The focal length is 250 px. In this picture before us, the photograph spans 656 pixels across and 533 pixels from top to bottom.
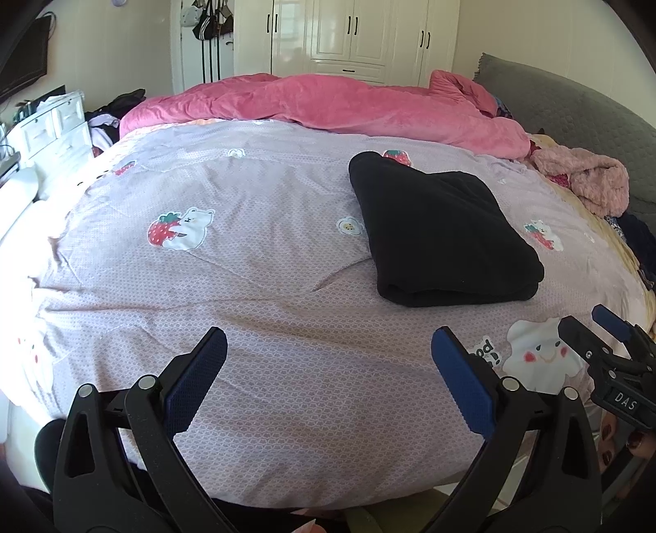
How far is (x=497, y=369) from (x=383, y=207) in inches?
7.63

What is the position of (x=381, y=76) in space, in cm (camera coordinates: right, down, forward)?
(57.1, -198.1, 214.1)

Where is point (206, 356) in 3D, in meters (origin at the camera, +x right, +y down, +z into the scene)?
(-0.047, 0.037, 0.085)

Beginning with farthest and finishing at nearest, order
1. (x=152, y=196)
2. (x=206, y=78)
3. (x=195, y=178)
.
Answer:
1. (x=206, y=78)
2. (x=195, y=178)
3. (x=152, y=196)

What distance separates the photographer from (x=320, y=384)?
0.538 feet

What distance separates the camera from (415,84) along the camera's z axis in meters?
2.192

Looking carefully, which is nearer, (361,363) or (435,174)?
(361,363)

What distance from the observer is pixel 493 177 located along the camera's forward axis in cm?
47.6

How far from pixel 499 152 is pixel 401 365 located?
2.402 feet

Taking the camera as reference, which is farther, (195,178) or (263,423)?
(195,178)

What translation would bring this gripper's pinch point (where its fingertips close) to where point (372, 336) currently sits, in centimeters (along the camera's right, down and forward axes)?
(3.6, 2.6, 6.4)

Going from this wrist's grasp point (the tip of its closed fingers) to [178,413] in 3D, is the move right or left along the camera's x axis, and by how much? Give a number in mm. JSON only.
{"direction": "left", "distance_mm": 47}

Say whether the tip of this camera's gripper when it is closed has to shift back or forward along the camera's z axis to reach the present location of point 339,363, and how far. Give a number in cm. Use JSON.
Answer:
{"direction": "forward", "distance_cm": 4.3}

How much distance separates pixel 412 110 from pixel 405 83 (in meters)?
2.415

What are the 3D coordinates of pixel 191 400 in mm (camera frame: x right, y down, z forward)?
(-48, 49, 69)

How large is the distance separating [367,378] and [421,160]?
1.476 ft

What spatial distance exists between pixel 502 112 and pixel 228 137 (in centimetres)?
160.3

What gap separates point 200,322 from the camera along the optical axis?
0.183 meters

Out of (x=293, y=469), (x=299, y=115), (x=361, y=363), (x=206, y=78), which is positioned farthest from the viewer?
(x=206, y=78)

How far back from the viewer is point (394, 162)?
330mm

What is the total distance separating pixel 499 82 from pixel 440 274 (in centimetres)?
209.0

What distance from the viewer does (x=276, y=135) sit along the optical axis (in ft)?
1.664

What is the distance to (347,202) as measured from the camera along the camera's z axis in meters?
0.348

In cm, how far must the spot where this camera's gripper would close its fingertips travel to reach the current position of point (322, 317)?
7.3

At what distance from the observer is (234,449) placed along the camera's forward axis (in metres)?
0.123

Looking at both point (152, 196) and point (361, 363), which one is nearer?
point (361, 363)

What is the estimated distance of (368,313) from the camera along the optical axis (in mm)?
208
